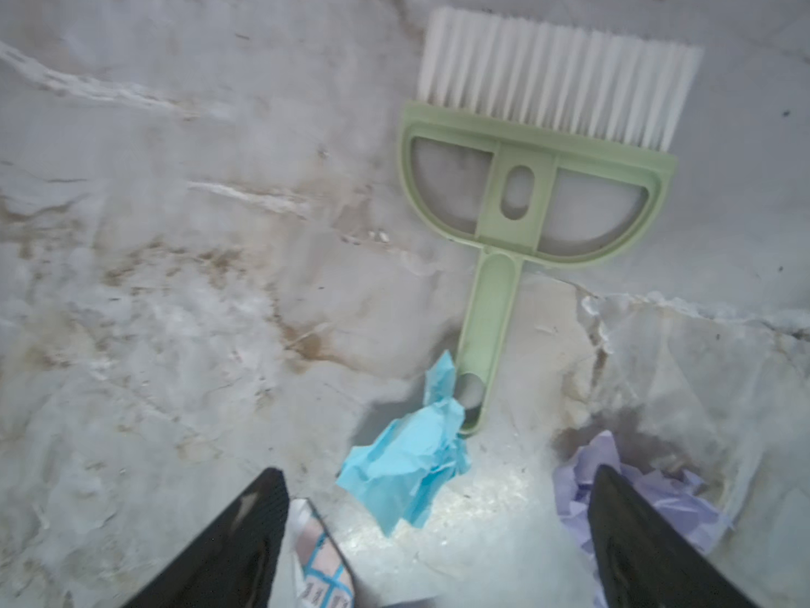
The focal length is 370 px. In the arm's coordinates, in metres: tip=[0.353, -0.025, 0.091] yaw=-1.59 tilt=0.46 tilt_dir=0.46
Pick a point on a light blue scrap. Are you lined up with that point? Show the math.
Light blue scrap: pixel (397, 472)
Going straight down, the gripper lands at: (471, 383)
Gap right in the image ≈ -0.033 m
Gap up in the image ≈ -0.039 m
Image right, in the arm's axes = (cos(yaw), sin(yaw)) = (cos(-1.59), sin(-1.59)) = (-0.019, -1.000)
Image up, in the arm's axes = (-sin(yaw), cos(yaw)) = (1.000, -0.019)
Move = gap right × image right + gap up × image up = -0.033 × (-0.019, -1.000) + (-0.039) × (1.000, -0.019) = (-0.038, 0.034) m
New position = tip + move = (0.353, -0.025) + (-0.038, 0.034) = (0.315, 0.009) m
Length of the move = √((-0.038)² + 0.034²) = 0.051 m
Lined up (within 0.02 m)? 0.051 ≥ 0.02, so no
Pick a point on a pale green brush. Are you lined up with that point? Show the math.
Pale green brush: pixel (557, 97)
Going straight down, the gripper lands at: (471, 383)
Gap right in the image ≈ 0.036 m
Gap up in the image ≈ 0.116 m
Image right, in the arm's axes = (cos(yaw), sin(yaw)) = (cos(-1.59), sin(-1.59)) = (-0.019, -1.000)
Image up, in the arm's axes = (-sin(yaw), cos(yaw)) = (1.000, -0.019)
Move = gap right × image right + gap up × image up = 0.036 × (-0.019, -1.000) + 0.116 × (1.000, -0.019) = (0.115, -0.038) m
New position = tip + move = (0.353, -0.025) + (0.115, -0.038) = (0.468, -0.063) m
Length of the move = √(0.115² + (-0.038)²) = 0.121 m
Lined up (within 0.02 m)? 0.121 ≥ 0.02, so no
